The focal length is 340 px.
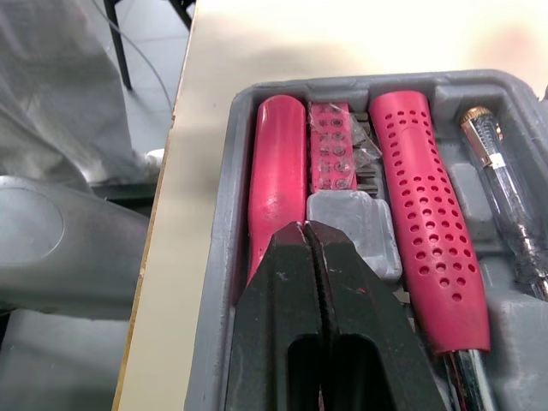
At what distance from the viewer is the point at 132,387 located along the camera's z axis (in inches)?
4.27

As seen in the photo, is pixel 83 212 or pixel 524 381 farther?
pixel 83 212

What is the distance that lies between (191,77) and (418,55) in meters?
0.128

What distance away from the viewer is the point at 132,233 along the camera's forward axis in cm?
27.9

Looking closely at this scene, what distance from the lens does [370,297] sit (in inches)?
2.49

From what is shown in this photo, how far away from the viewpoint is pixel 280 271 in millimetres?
68

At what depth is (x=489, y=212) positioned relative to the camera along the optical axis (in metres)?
0.113

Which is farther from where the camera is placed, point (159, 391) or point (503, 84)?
point (503, 84)

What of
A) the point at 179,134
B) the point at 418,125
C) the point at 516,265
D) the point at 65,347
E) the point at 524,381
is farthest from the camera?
the point at 65,347

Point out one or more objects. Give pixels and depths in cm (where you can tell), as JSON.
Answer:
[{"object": "dotted pink handle", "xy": [419, 223], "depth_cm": 10.6}, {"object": "pink bit strip", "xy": [335, 163], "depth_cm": 12.3}, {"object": "clear tester screwdriver", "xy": [504, 187]}, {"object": "smooth pink handle", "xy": [276, 187], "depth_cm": 12.0}]

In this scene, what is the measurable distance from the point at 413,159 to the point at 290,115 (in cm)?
5.2

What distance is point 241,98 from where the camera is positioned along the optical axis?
14.6cm

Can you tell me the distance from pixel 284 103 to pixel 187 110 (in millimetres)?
64

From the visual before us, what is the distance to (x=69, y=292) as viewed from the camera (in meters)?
0.243

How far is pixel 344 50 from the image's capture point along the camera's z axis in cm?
18.8

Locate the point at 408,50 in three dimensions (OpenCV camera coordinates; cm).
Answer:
(7.4, -8.6, 18.2)

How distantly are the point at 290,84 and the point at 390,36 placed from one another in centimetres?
8.9

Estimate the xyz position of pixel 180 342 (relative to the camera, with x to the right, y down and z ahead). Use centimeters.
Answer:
(-3.2, 4.7, 11.3)
